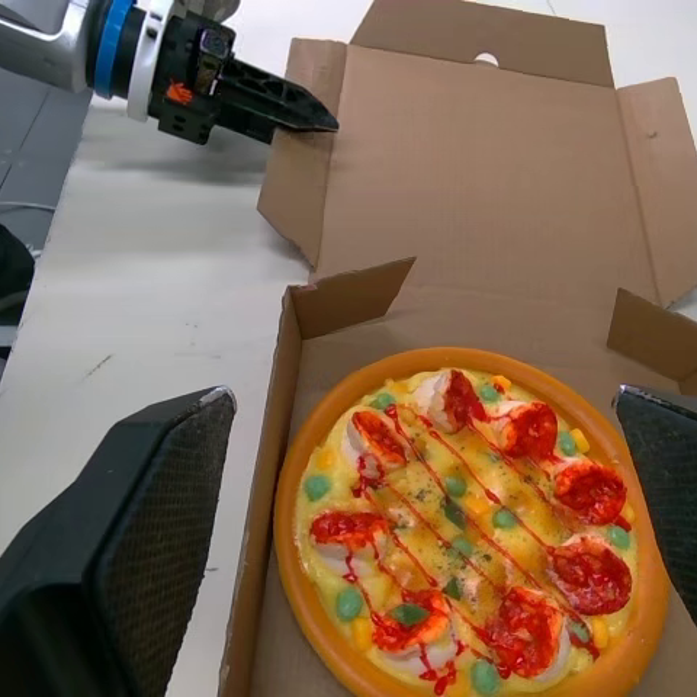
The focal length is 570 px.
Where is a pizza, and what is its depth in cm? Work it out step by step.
Pixel: (465, 536)
Opposite edges: (292, 530), (635, 530)
Size in pixels = 635 - 292 = 343 px
True size ~ 14.7 cm
Distance from the camera = focal length * true size / size in pixels = 570 * 14.7 / 343 = 24.4 cm
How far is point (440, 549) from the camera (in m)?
0.237
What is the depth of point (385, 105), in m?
0.414
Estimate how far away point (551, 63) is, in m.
0.452
